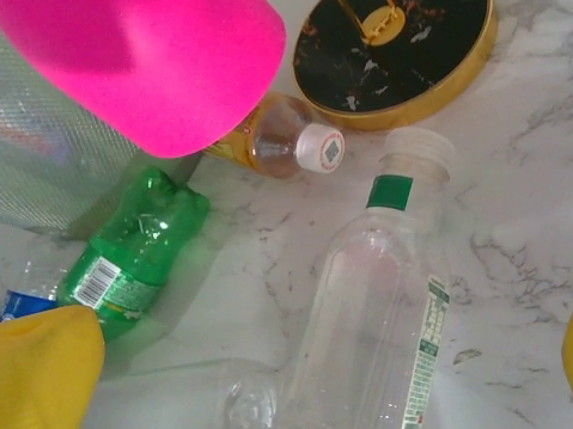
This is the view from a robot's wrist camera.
[request] With pixel rows counted downward from the top edge, which has the smaller row number, the white cap @ [321, 147] or the green bottle @ [119, 276]?
[1] the green bottle
[2] the white cap
[reply] [2] the white cap
[request] If the photo were rotated 90 degrees clockwise, would the white cap @ [321, 147] appear above or below the green bottle @ [119, 276]?
[1] below
[2] above
[reply] [1] below
[request] Which of the gripper's sides, left or right, faces the green bottle @ [119, 276] from the wrist camera's view?
[1] left
[2] right
[reply] [1] left
[request] If a horizontal line swept down the image from its top edge, which would it touch first, the white cap @ [321, 147] or the green bottle @ [119, 276]?
[1] the white cap
[2] the green bottle
[reply] [1] the white cap
